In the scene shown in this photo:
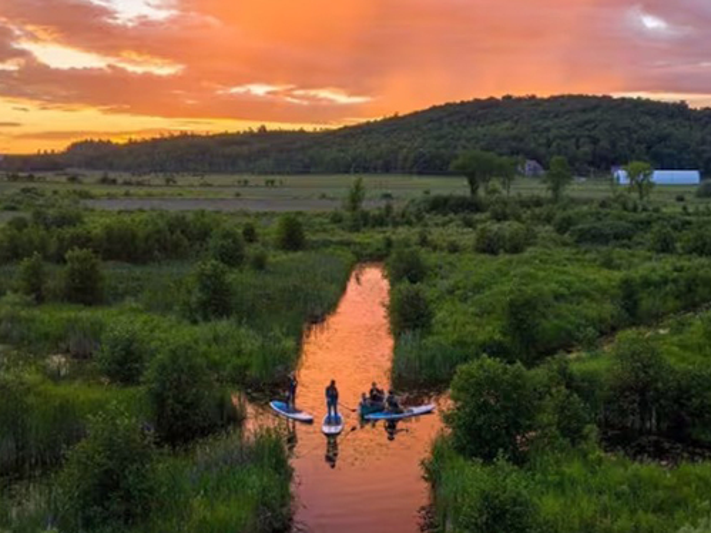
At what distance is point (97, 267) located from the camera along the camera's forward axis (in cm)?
5367

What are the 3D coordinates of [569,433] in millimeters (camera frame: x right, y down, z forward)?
(7371, 5775, 27598)

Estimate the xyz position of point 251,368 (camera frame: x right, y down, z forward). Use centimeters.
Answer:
(-505, 495, 3915)

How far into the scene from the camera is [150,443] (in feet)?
75.7

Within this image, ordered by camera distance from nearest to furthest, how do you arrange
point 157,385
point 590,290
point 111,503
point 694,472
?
1. point 111,503
2. point 694,472
3. point 157,385
4. point 590,290

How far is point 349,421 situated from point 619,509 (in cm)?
1418

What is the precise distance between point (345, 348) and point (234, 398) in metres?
13.1

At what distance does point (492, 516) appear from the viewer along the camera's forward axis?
1906 centimetres

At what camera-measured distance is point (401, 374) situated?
132 feet

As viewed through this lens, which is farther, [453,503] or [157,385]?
[157,385]

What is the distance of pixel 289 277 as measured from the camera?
2524 inches

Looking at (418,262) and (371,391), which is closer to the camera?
(371,391)

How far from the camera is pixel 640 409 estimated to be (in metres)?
31.6

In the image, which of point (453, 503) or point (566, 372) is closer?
point (453, 503)

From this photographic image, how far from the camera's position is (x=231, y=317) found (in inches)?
1831

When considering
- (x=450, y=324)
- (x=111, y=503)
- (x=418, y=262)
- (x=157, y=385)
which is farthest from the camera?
(x=418, y=262)

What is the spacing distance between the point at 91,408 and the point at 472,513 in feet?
55.8

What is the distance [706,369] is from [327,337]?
23295 mm

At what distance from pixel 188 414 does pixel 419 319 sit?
1844cm

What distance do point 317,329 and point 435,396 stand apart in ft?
51.6

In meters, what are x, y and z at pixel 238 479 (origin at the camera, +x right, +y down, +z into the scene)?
(-3.57, 6.52, 24.67)

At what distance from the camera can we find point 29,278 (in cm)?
5328

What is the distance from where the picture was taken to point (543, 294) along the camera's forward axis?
4863cm
